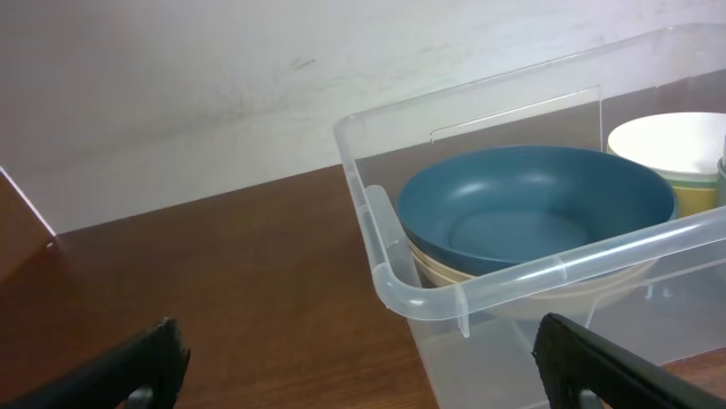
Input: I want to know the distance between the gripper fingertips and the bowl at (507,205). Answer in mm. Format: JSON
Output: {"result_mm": 311}
